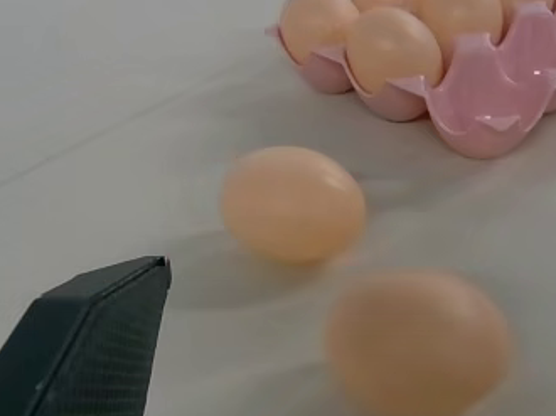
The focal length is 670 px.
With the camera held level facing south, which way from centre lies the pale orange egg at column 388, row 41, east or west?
west
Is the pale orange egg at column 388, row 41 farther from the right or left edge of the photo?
left
